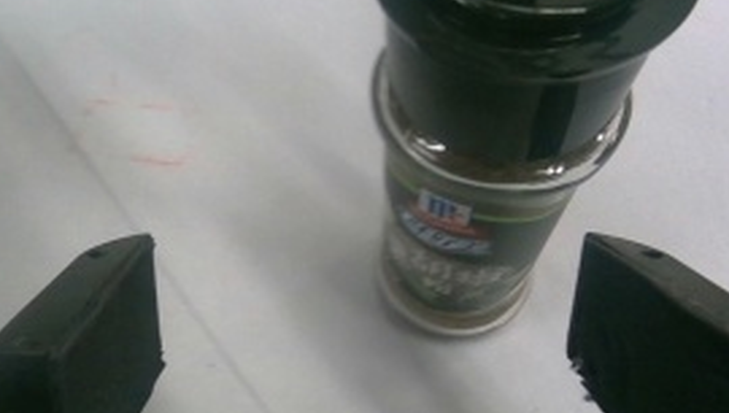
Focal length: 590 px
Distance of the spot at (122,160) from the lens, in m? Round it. Depth: 0.19 m.
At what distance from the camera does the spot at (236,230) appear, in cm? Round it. Its depth is about 18 cm.
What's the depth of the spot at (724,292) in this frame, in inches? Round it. Somewhere near 3 in.
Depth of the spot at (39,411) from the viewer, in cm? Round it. The spot at (39,411) sits about 6 cm away.
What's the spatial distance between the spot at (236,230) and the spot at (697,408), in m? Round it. About 0.13 m apart.
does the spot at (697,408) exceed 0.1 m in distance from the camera No.
